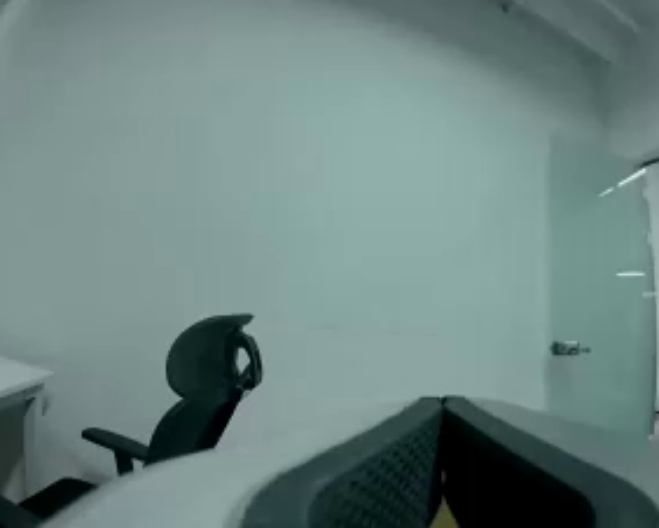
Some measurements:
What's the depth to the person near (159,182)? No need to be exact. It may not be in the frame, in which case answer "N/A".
N/A
Quick one: depth of pixel (655,281)? No need to be exact.
1.9 m.
chair visible? Return a boolean.
True
